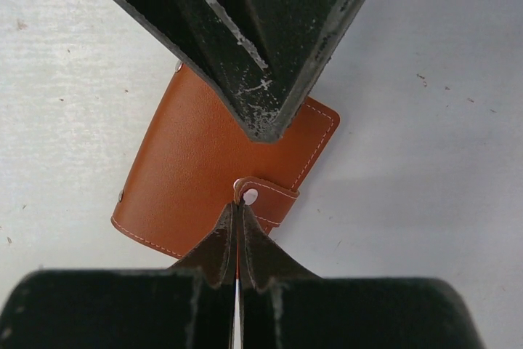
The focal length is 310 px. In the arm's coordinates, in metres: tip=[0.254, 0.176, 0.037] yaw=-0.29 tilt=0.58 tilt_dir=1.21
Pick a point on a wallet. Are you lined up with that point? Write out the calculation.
Wallet: at (200, 163)
Going straight down, the gripper lands at: (235, 189)
Gap right in the image ≈ -0.017 m
Gap up in the image ≈ 0.022 m
Image right, in the arm's axes = (cos(yaw), sin(yaw)) = (cos(-0.29), sin(-0.29)) = (0.958, -0.286)
Image up, in the arm's axes = (-sin(yaw), cos(yaw)) = (0.286, 0.958)
Move = gap right × image right + gap up × image up = -0.017 × (0.958, -0.286) + 0.022 × (0.286, 0.958) = (-0.010, 0.026) m
Target = tip + move = (0.254, 0.176) + (-0.010, 0.026) = (0.244, 0.202) m
Length of the move = √((-0.010)² + 0.026²) = 0.028 m
Lined up (within 0.02 m)? 0.028 ≥ 0.02, so no
